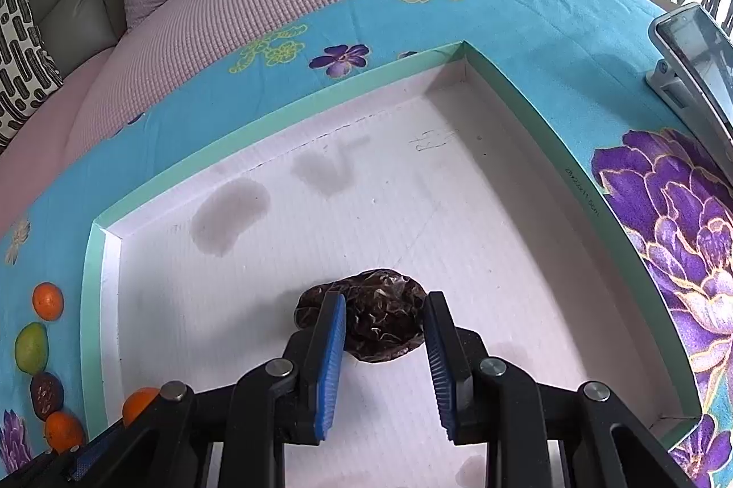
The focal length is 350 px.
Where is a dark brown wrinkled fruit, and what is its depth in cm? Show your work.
Pixel: (383, 300)
Edges: (360, 273), (360, 360)
Span in pixels = 360 - 273 = 87 px
True span ~ 3.3 cm
Distance from the camera = focal length * true span / span in pixels = 350 * 3.3 / 87 = 13.3 cm
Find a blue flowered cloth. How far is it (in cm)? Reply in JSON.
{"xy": [567, 33], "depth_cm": 21.3}
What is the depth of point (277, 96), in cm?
24.4
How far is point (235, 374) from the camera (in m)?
0.150
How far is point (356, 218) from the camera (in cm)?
17.7
